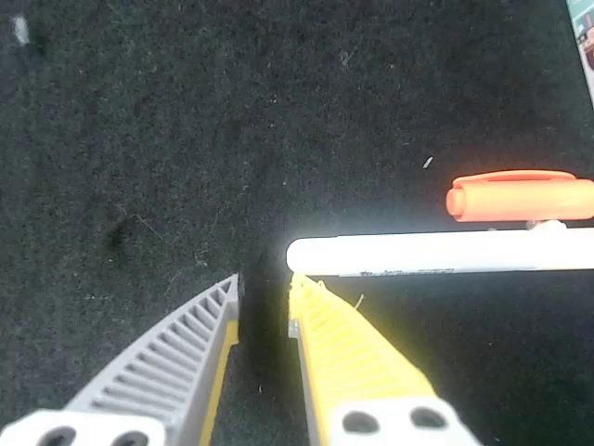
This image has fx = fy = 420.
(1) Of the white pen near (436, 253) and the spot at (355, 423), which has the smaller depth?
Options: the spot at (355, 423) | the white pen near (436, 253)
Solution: the spot at (355, 423)
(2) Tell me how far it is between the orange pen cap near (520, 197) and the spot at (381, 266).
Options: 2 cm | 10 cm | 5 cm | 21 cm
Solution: 5 cm
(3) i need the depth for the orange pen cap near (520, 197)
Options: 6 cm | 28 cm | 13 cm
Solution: 13 cm
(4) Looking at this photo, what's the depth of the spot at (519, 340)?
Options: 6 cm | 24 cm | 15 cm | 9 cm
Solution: 15 cm
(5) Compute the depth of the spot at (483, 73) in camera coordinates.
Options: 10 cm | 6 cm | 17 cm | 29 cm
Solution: 17 cm
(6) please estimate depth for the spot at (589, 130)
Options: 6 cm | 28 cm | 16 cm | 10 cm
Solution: 16 cm
